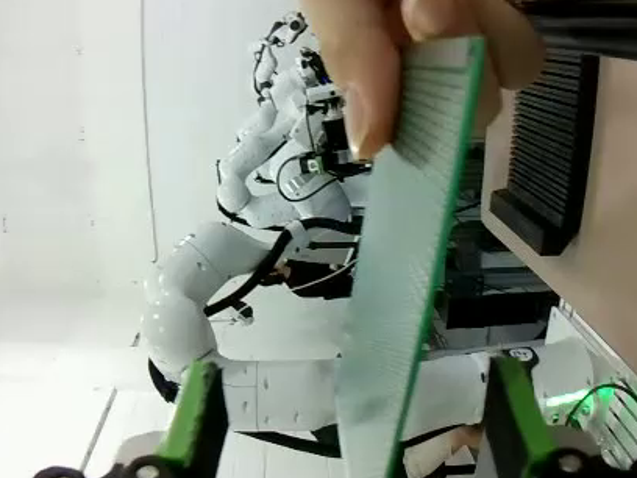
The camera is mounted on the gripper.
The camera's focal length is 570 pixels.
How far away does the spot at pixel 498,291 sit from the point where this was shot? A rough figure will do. Roughly 7 ft.
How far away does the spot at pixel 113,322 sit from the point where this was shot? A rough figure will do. Roughly 16 ft.
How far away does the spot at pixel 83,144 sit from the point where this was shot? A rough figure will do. Roughly 16 ft.
